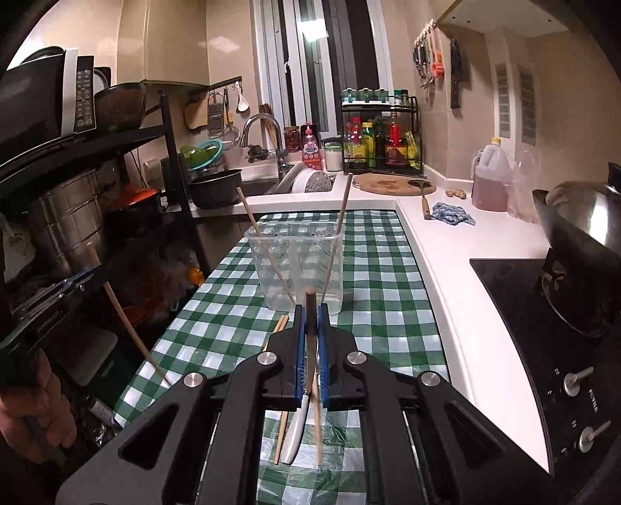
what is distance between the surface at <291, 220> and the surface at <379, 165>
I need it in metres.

0.617 metres

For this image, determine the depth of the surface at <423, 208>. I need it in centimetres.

63.1 centimetres

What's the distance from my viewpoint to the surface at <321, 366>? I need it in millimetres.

80 millimetres

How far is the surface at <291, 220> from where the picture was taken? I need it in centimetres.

80.1 centimetres

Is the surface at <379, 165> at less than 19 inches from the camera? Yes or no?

no

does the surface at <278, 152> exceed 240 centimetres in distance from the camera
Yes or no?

no

